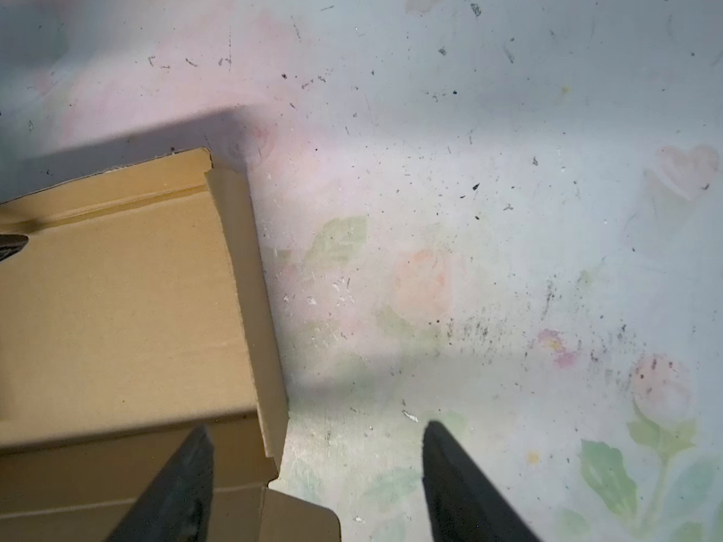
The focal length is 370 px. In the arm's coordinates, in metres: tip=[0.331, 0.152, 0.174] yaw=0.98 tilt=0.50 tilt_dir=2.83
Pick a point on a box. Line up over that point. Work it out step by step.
Box: pixel (12, 427)
Where the gripper would land: (344, 311)
Gap right in the image ~ -0.262 m
Gap up in the image ~ -0.095 m
Image right, in the arm's axes = (cos(yaw), sin(yaw)) = (cos(0.98), sin(0.98)) = (0.557, 0.830)
Image up, in the arm's axes = (-sin(yaw), cos(yaw)) = (-0.830, 0.557)
Move = gap right * image right + gap up * image up = -0.262 * (0.557, 0.830) + (-0.095) * (-0.830, 0.557) = (-0.067, -0.270) m
Goal = tip + move = (0.331, 0.152) + (-0.067, -0.270) = (0.264, -0.118) m
Length of the move = sqrt((-0.067)**2 + (-0.270)**2) = 0.278 m
Lined up already (within 0.02 m)? 0.278 >= 0.02, so no
